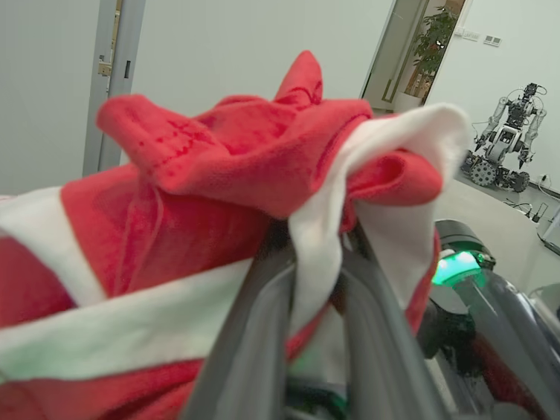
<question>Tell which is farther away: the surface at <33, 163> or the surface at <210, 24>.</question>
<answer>I think the surface at <210, 24>.</answer>
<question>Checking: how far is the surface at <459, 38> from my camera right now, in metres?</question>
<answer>Around 3.55 metres.</answer>
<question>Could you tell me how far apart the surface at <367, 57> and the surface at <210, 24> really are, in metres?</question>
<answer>approx 0.76 metres</answer>
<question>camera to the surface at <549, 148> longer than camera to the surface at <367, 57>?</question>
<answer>yes</answer>
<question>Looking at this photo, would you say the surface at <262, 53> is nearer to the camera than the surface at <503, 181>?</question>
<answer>yes</answer>
